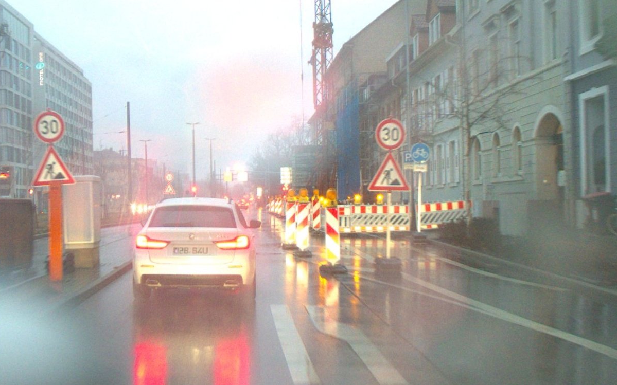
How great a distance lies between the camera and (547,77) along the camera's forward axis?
95.7ft

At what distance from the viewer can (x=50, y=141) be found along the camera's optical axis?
608 inches

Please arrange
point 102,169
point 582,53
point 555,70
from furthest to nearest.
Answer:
1. point 555,70
2. point 582,53
3. point 102,169

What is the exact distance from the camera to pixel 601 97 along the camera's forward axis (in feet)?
84.9

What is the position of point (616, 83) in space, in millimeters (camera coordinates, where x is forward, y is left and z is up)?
(23984, -8589, 2907)

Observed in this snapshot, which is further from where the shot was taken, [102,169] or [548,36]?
[548,36]

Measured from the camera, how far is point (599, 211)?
23.4m

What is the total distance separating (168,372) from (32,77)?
22.8 ft

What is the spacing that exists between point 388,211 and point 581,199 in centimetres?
666

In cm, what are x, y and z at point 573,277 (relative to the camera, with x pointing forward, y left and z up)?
(1513, -469, -144)

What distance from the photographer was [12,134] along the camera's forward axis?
599 inches

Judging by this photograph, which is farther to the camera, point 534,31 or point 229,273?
point 534,31

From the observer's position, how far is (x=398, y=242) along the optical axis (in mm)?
30124

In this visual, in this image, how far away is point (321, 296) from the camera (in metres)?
17.1

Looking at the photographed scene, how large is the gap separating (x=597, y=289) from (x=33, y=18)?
10960mm

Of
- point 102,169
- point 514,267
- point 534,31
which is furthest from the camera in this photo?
point 534,31

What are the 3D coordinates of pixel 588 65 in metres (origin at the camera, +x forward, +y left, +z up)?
(25.73, -8.40, 3.66)

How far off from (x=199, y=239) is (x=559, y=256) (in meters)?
9.08

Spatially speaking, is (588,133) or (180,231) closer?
(180,231)

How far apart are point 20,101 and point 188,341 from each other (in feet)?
21.9

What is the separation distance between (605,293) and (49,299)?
8.63 m

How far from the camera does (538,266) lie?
55.7 ft

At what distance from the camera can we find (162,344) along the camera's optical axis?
10861 mm
